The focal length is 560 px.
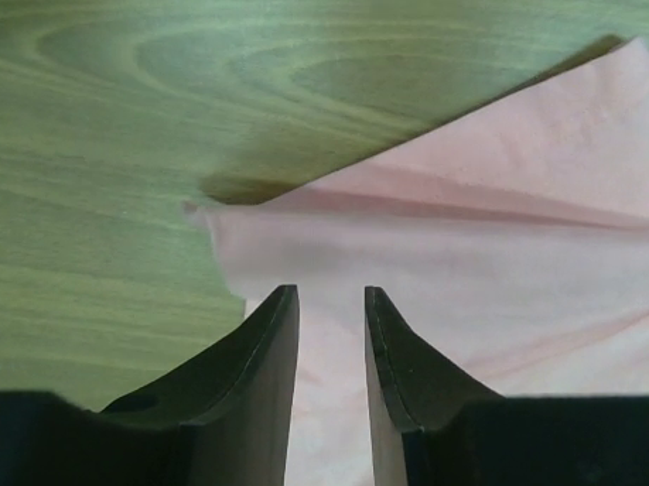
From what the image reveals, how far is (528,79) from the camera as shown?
0.194 metres

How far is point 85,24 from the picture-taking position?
0.199 metres

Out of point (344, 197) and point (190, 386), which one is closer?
point (190, 386)

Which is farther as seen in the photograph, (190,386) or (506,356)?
(506,356)

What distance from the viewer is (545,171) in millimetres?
203

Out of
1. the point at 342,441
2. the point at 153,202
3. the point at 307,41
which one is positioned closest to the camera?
the point at 307,41

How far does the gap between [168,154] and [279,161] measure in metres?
0.042

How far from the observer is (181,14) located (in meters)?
0.196

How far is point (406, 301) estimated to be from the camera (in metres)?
0.213

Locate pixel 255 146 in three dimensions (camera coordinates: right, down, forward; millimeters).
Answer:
(-26, -37, 210)

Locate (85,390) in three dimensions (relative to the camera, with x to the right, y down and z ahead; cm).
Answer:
(-10.6, 6.6, 25.3)

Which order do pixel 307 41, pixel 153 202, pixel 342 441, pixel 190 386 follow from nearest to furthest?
pixel 190 386, pixel 307 41, pixel 153 202, pixel 342 441

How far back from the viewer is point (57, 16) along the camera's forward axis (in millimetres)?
199

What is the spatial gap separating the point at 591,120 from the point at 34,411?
0.201m

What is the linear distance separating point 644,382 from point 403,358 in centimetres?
18.8

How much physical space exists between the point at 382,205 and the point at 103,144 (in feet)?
0.357

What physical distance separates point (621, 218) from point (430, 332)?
0.087 m

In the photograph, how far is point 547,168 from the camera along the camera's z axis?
203 mm

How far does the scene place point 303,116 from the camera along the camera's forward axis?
0.671 ft

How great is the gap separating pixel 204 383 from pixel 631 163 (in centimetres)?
18.2

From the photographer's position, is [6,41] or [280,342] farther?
[6,41]

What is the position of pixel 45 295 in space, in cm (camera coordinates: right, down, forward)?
(-11.7, 2.2, 23.8)

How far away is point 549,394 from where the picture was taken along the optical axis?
0.242 m
